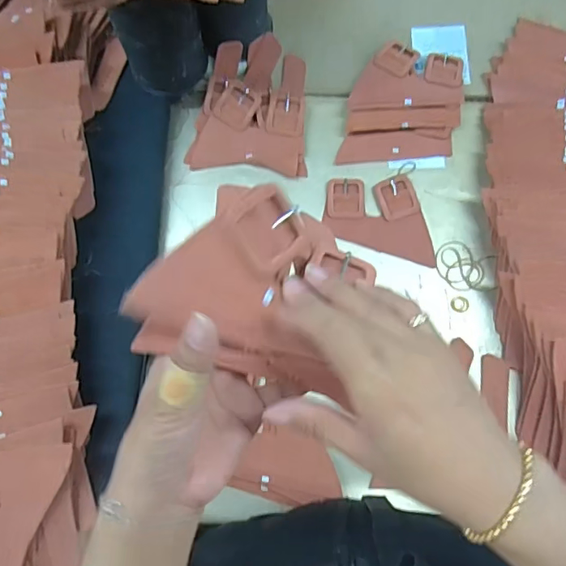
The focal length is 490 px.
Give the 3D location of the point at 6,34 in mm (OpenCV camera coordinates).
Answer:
(-329, -296, 584)

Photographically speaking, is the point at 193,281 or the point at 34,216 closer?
the point at 193,281

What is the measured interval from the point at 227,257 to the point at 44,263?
32.8 cm

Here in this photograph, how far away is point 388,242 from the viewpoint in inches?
23.79

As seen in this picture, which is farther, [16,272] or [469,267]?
[469,267]

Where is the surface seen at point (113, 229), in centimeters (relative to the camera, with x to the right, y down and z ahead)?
(-20.4, -6.5, 59.2)

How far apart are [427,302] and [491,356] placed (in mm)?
95

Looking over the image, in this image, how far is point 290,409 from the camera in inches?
10.41

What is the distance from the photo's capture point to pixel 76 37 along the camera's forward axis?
582 millimetres

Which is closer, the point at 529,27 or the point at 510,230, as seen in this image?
the point at 510,230

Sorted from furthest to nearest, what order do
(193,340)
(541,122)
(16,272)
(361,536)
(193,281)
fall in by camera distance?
(541,122) > (16,272) > (361,536) > (193,281) > (193,340)

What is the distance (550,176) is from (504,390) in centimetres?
25.0

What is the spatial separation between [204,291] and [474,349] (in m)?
0.416

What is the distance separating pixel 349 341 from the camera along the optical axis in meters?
0.244

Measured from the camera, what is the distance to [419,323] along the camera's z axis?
11.12 inches

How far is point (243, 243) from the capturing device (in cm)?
28.4

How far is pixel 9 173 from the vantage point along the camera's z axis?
54.2 cm

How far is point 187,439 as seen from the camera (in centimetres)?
25.2

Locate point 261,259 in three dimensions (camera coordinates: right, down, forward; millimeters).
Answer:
(-13, -14, 288)

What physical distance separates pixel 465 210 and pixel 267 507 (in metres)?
0.417

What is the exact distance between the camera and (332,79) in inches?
25.81

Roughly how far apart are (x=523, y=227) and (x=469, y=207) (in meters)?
0.076

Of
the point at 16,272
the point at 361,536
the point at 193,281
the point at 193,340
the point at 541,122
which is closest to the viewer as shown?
the point at 193,340
